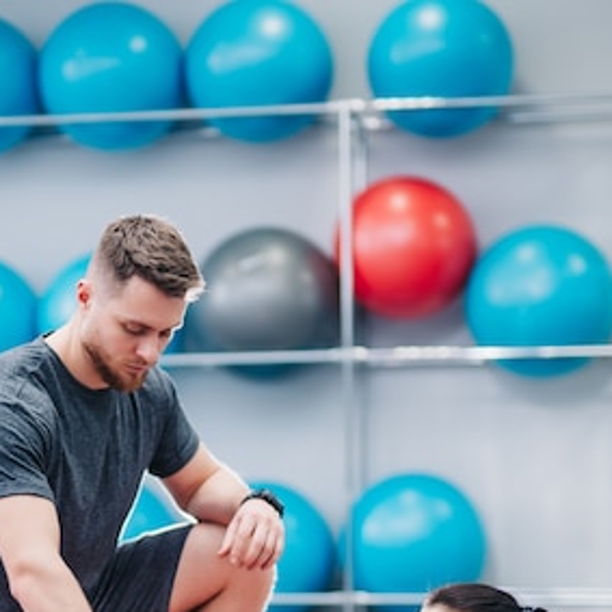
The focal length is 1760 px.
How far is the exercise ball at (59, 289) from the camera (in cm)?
632.8
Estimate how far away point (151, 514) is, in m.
6.254
